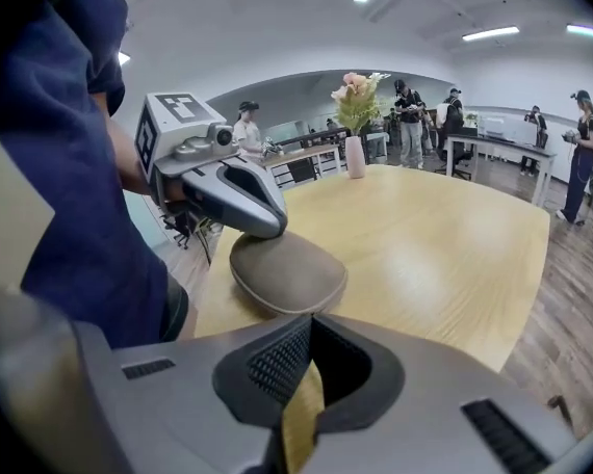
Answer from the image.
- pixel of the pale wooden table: x=444, y=244
